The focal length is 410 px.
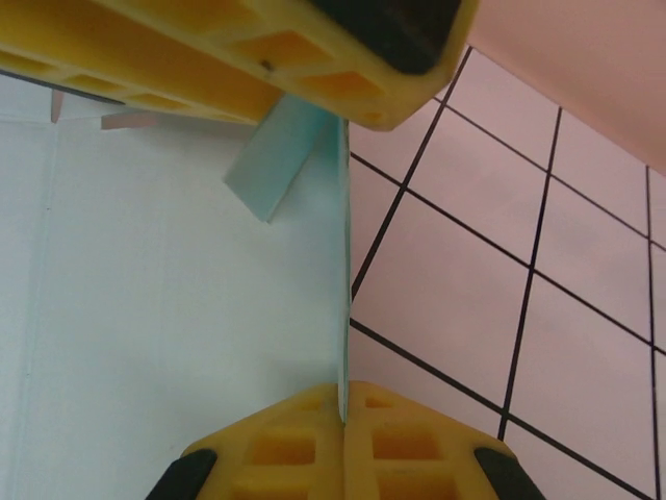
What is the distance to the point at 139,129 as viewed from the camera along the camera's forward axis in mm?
164

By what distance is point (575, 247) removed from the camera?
0.961 feet

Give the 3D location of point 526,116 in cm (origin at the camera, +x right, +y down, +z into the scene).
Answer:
(16.5, -11.8, 34.9)

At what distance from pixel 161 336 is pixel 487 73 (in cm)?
34.5

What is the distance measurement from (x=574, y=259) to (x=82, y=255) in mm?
296

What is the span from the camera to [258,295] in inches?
5.62

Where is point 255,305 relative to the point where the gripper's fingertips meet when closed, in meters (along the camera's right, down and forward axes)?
(-0.029, -0.017, 0.049)

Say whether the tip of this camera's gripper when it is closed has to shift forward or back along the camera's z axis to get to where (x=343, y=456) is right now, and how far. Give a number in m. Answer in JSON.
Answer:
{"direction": "back", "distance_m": 0.032}

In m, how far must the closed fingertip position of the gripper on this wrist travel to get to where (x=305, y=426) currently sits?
0.024

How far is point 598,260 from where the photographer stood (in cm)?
29.5

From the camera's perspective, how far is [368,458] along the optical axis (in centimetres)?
6.1

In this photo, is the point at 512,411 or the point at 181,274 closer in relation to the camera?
the point at 181,274

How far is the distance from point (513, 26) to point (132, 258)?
1.262 ft

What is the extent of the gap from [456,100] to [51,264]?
0.964 feet

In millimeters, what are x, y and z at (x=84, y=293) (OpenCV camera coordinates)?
(-93, 15, 153)

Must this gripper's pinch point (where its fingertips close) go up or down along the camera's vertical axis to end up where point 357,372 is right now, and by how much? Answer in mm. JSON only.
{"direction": "down", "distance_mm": 22}

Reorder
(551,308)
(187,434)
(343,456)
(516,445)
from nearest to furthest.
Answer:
(343,456)
(187,434)
(516,445)
(551,308)

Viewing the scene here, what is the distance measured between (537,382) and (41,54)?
0.252 m

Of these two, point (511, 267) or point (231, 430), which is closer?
point (231, 430)

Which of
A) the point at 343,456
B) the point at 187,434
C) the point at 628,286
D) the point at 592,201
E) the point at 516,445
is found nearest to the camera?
the point at 343,456

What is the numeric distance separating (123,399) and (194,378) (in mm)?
27

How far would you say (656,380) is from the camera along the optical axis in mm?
260

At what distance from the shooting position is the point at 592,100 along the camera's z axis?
38.4cm

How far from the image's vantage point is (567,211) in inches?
12.14

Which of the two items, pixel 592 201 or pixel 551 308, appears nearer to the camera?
pixel 551 308

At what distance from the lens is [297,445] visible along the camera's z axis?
0.072m

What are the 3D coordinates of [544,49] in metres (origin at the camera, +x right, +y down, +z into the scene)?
(0.194, -0.188, 0.373)
